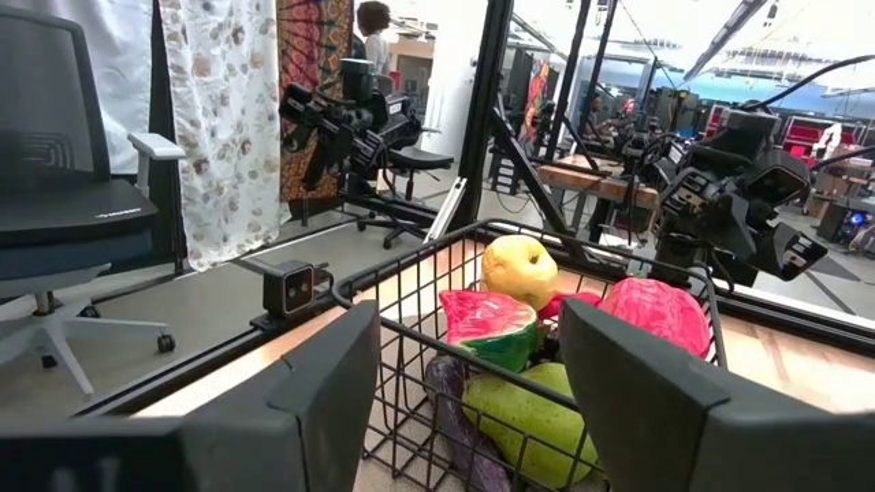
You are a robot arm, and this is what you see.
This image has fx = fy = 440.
The approach depth from the fingertips to the basket @ (412, 444) is about six inches.
The off-center distance of the basket @ (412, 444) from the gripper centerline is one inch left.
Using the gripper's own axes, the move from the fingertips to the green pear @ (496, 397) is one inch right, five inches down and five inches forward.
The vertical component of the basket @ (412, 444)'s offset from the gripper axis, in the wrist image, is eight inches down.
